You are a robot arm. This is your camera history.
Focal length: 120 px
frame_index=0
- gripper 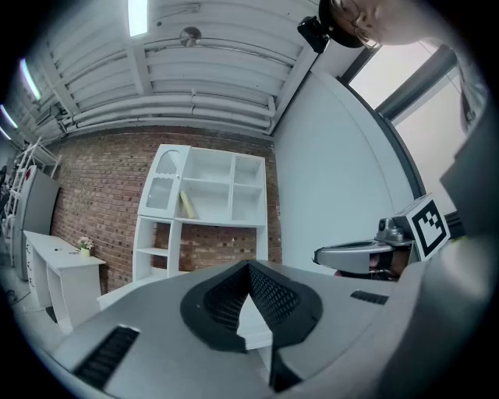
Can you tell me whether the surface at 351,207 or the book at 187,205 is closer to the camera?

The surface at 351,207.

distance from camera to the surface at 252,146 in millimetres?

About 1545mm.

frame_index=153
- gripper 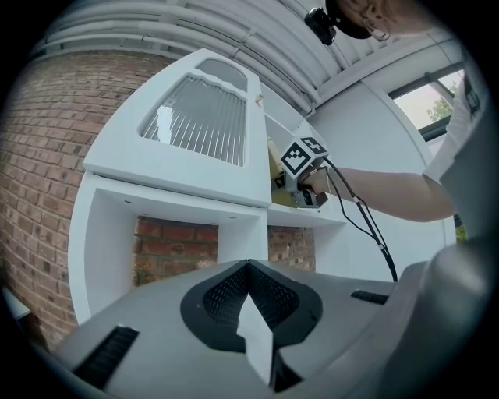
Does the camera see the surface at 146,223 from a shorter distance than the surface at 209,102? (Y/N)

N.

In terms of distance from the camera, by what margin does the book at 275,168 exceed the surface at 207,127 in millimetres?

About 116mm.

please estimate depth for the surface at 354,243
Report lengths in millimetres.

About 546mm.

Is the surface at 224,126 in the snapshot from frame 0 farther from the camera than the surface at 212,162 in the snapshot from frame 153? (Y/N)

Y.

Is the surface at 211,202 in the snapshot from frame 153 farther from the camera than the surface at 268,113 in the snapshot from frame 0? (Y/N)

N.

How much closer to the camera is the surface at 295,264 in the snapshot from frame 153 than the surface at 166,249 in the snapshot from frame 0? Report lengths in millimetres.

208mm.

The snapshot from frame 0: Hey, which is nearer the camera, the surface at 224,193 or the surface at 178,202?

The surface at 178,202.

